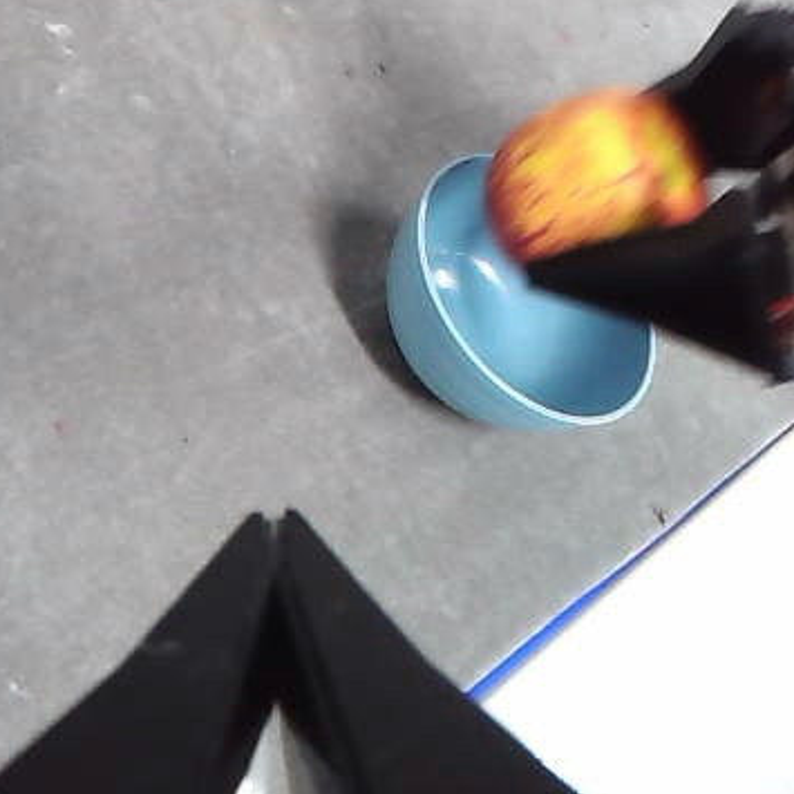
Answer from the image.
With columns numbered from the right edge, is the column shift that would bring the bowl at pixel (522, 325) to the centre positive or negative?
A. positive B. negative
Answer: A.
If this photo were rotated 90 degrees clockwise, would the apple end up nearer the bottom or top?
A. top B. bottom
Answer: B.
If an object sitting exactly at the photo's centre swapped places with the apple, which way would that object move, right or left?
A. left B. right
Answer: B.
